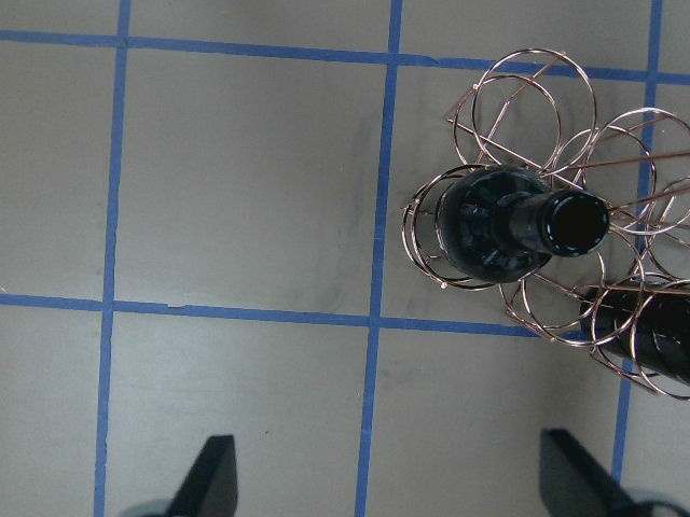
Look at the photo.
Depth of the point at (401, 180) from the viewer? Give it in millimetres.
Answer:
~453 mm.
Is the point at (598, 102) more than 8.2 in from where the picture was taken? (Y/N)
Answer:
Y.
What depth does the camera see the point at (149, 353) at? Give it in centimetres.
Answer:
~45.9 cm.
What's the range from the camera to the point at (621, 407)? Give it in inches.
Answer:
~18.3 in.
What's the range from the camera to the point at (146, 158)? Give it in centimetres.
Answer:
~45.0 cm.
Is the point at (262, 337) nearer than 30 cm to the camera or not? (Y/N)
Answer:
N.
